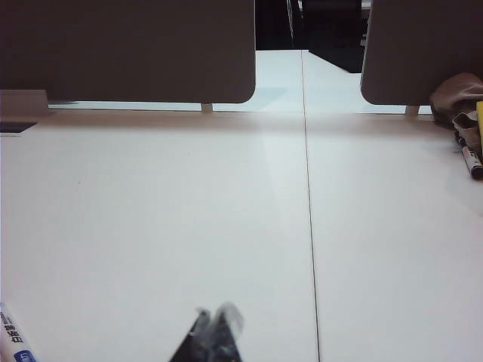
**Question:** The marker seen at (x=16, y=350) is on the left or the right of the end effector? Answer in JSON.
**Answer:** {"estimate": "left"}

